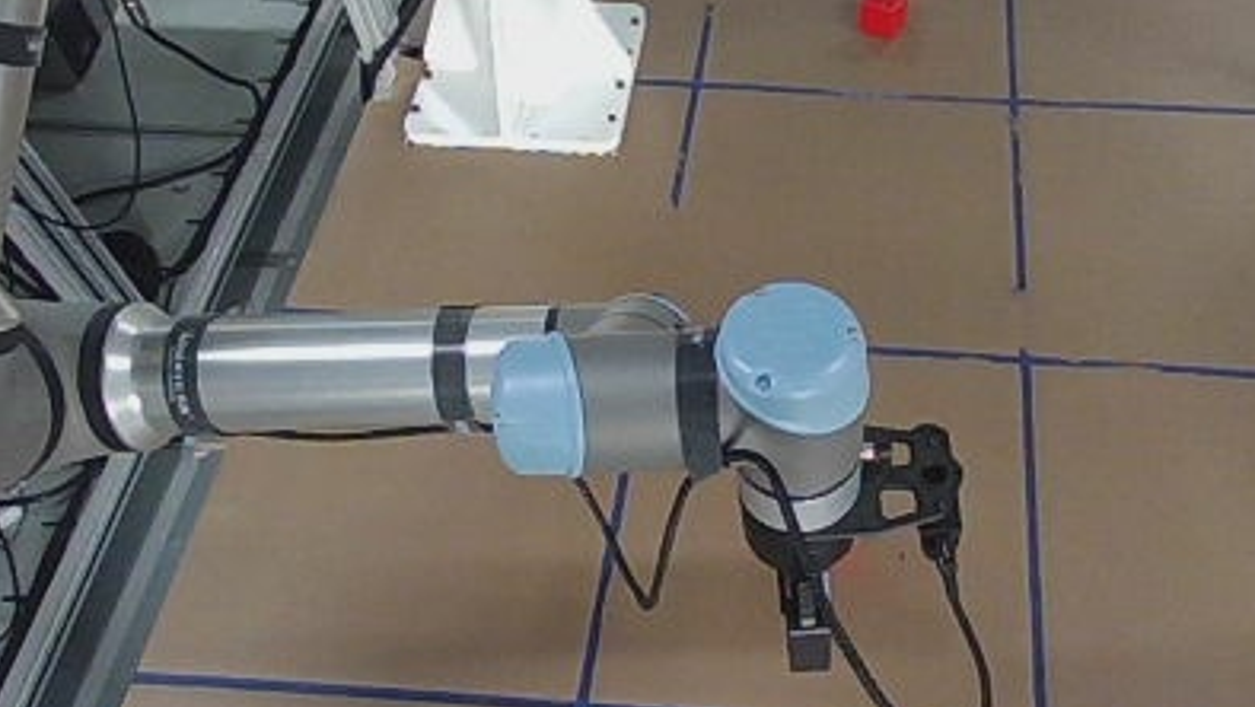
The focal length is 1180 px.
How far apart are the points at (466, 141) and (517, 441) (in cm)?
90.8
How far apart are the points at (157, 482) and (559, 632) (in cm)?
139.1
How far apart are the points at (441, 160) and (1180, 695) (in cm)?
100.9
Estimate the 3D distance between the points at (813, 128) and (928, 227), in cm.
20.9
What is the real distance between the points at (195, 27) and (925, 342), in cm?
220.6
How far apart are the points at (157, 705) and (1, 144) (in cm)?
61.1
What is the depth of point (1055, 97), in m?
1.475
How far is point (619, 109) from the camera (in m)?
1.443
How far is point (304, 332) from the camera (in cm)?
72.5
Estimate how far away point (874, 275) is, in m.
1.305
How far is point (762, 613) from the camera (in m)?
1.072
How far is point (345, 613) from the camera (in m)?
1.078
